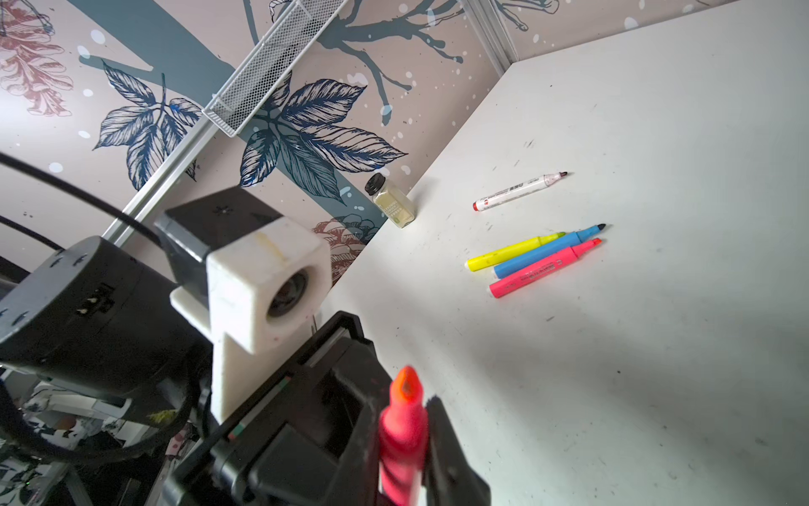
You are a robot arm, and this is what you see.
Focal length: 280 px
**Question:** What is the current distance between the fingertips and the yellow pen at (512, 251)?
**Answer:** 11 in

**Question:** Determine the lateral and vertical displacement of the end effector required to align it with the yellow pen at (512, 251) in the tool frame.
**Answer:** right by 5 in, then down by 3 in

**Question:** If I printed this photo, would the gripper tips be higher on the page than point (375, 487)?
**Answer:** yes

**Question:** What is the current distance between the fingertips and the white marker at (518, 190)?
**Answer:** 14 in

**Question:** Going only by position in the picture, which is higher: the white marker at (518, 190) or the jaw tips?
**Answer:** the white marker at (518, 190)

